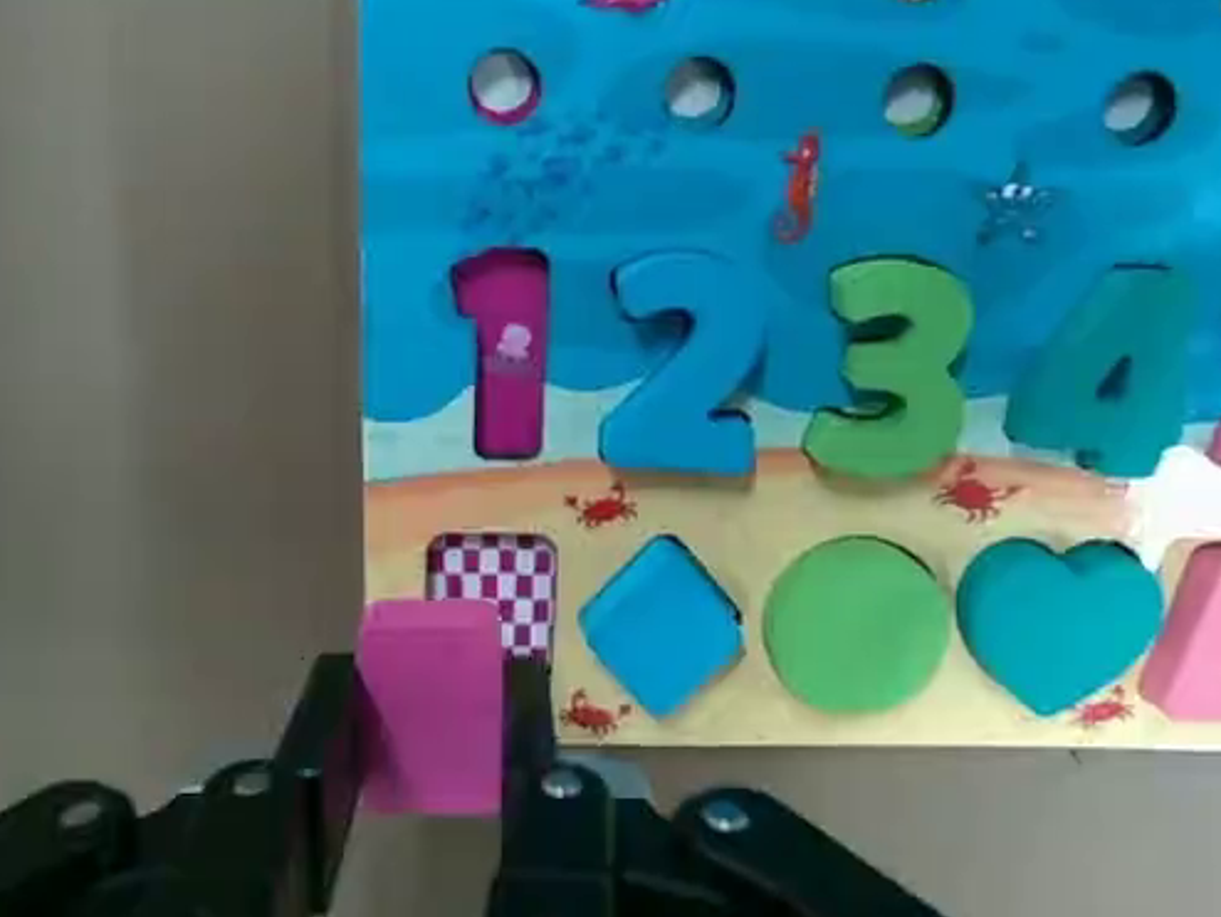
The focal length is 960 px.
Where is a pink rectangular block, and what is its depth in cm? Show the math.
Pixel: (428, 656)
Edges: (430, 601), (430, 811)
Size in pixels = 811 - 601 = 210 px
Actual size ≈ 3.3 cm
Depth = focal length × actual size / size in pixels = 960 × 3.3 / 210 = 15.1 cm
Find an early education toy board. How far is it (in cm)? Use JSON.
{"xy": [819, 134], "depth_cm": 17.3}
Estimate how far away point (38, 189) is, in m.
0.17
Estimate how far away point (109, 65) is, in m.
0.17
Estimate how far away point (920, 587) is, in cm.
18.9
